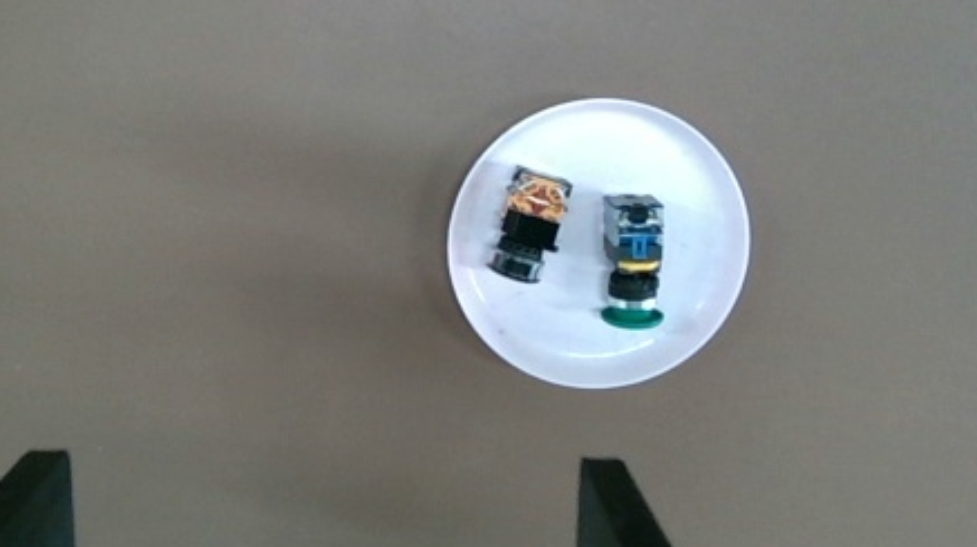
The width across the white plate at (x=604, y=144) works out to 0.186 meters.
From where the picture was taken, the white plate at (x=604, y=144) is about 0.539 meters away.
